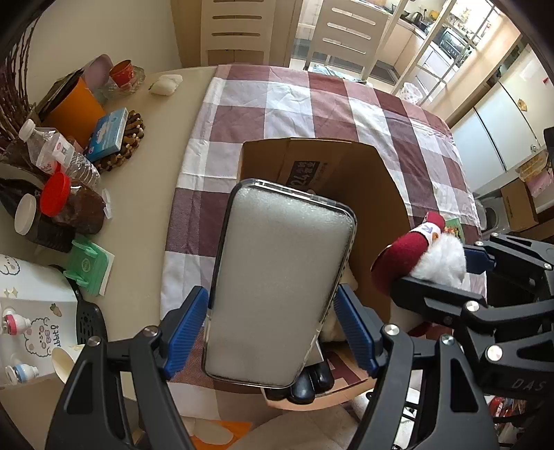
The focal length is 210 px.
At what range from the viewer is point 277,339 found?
11.5 centimetres

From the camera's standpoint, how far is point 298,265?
108 mm

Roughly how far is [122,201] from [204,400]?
1.218 ft

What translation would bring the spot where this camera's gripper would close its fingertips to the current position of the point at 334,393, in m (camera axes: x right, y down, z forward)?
(0.057, 0.110, 0.015)

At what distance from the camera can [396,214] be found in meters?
0.194

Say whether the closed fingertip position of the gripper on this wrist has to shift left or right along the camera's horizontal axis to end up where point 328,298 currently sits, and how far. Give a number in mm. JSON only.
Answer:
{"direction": "right", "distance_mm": 32}

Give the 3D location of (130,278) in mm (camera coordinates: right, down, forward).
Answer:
(-231, 75, 289)

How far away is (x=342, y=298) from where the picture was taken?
0.344 ft

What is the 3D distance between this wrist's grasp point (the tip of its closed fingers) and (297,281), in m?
0.027

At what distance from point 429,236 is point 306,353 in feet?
0.340

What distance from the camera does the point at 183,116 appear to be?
1.237 ft

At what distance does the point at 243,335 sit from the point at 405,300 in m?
0.093

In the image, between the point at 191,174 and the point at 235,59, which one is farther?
the point at 235,59

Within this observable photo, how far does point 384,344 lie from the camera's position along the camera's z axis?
0.069m

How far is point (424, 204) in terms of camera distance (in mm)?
386

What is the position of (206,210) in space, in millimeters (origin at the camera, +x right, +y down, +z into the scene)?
(-103, -34, 328)

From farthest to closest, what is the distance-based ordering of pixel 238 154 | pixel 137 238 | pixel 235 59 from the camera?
pixel 235 59 > pixel 238 154 > pixel 137 238

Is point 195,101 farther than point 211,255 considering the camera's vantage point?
Yes

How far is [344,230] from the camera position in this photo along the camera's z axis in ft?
0.346

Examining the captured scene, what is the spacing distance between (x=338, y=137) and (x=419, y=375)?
53.6 cm

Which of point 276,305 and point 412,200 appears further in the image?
point 412,200

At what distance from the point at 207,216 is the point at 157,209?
92 millimetres

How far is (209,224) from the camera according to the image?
0.323 meters

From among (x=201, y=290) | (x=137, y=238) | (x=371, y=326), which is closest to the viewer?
(x=371, y=326)

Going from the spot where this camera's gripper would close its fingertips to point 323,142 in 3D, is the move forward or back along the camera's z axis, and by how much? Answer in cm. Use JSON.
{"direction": "forward", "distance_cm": 6.1}

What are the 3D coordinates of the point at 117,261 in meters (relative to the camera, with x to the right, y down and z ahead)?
(-0.262, 0.050, 0.293)

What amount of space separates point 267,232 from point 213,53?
1.230 m
